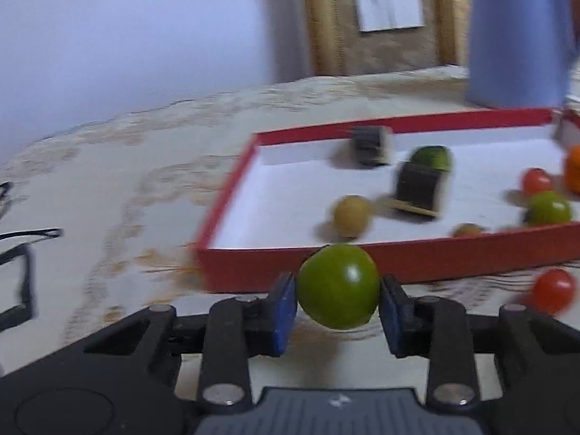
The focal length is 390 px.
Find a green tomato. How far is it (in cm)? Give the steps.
Position in the image: (340, 279)
Opposite edges: (337, 243), (337, 329)
Span in pixels = 329 - 243 = 86 px
Physical span: about 3.2 cm
Distance = focal length * physical span / span in pixels = 390 * 3.2 / 86 = 14.5 cm
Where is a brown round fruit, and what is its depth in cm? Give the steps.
Position in the image: (351, 212)
Opposite edges: (332, 216), (371, 216)
Span in pixels = 371 - 332 = 39 px
Physical span: about 2.5 cm
Distance = focal length * physical span / span in pixels = 390 * 2.5 / 39 = 25.0 cm
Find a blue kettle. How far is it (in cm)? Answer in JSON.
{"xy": [524, 50], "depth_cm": 42.6}
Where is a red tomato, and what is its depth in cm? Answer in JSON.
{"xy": [554, 289], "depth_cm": 16.9}
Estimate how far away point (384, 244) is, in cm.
20.3
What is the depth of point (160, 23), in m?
0.839
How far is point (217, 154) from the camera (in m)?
0.429
